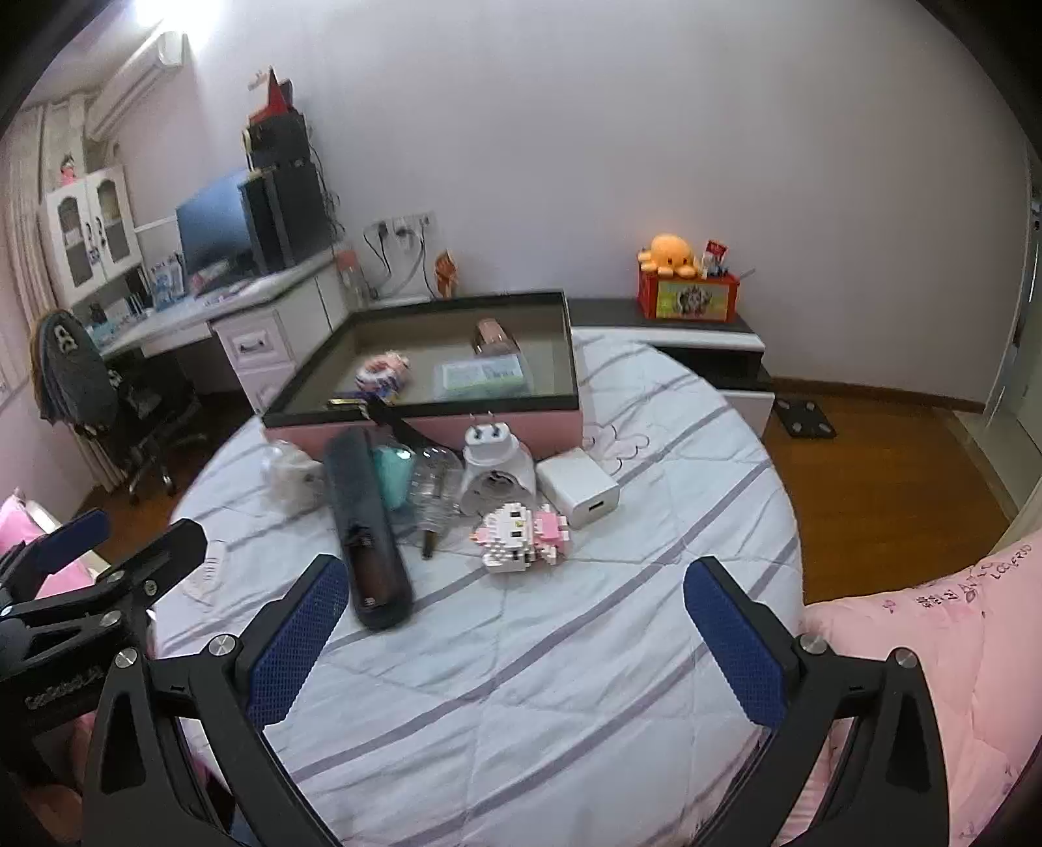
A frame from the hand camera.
Query: Wider than 1 inch? I mean the white charger.
Result: yes
Query: What's the as-the-crow-flies distance from the black remote seen at (366, 526) to the white charger seen at (577, 485)? I need it in inches.
Result: 5.6
Query: Which is at less depth: the low cabinet or the white plug adapter?
Result: white plug adapter
